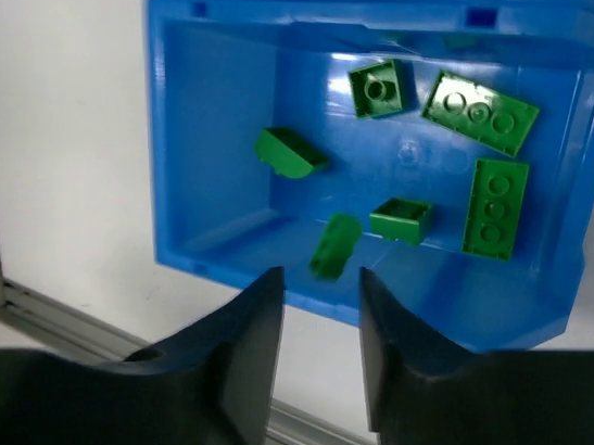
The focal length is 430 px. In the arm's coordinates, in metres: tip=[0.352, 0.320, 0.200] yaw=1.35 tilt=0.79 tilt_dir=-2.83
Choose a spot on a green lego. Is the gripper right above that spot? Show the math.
Green lego: pixel (463, 106)
Where the gripper would land: (426, 213)
Offset right in the image ≈ 0.015 m
Offset up in the image ≈ 0.066 m
Image right, in the arm's axes = (cos(yaw), sin(yaw)) = (cos(1.35), sin(1.35)) = (0.219, 0.976)
Image up, in the arm's axes = (-sin(yaw), cos(yaw)) = (-0.976, 0.219)
Move = offset right * image right + offset up * image up = 0.015 * (0.219, 0.976) + 0.066 * (-0.976, 0.219) = (-0.061, 0.029) m
New position = tip + move = (0.352, 0.320) + (-0.061, 0.029) = (0.291, 0.349) m
Distance to move = sqrt((-0.061)^2 + 0.029^2) = 0.068 m
Lined up (within 0.02 m)? 0.068 >= 0.02, so no
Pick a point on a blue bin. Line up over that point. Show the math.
Blue bin: pixel (241, 66)
Where the gripper would land: (426, 213)
Offset right in the image ≈ -0.121 m
Offset up in the image ≈ 0.092 m
Image right, in the arm's axes = (cos(yaw), sin(yaw)) = (cos(1.35), sin(1.35)) = (0.219, 0.976)
Image up, in the arm's axes = (-sin(yaw), cos(yaw)) = (-0.976, 0.219)
Move = offset right * image right + offset up * image up = -0.121 * (0.219, 0.976) + 0.092 * (-0.976, 0.219) = (-0.116, -0.098) m
New position = tip + move = (0.352, 0.320) + (-0.116, -0.098) = (0.236, 0.222) m
Distance to move = sqrt((-0.116)^2 + (-0.098)^2) = 0.152 m
Lined up before moving (within 0.02 m)? 0.152 >= 0.02, so no
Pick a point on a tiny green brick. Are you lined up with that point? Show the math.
Tiny green brick: pixel (378, 90)
Where the gripper would land: (426, 213)
Offset right in the image ≈ -0.040 m
Offset up in the image ≈ 0.076 m
Image right, in the arm's axes = (cos(yaw), sin(yaw)) = (cos(1.35), sin(1.35)) = (0.219, 0.976)
Image up, in the arm's axes = (-sin(yaw), cos(yaw)) = (-0.976, 0.219)
Move = offset right * image right + offset up * image up = -0.040 * (0.219, 0.976) + 0.076 * (-0.976, 0.219) = (-0.083, -0.022) m
New position = tip + move = (0.352, 0.320) + (-0.083, -0.022) = (0.269, 0.298) m
Distance to move = sqrt((-0.083)^2 + (-0.022)^2) = 0.086 m
Lined up (within 0.02 m)? 0.086 >= 0.02, so no
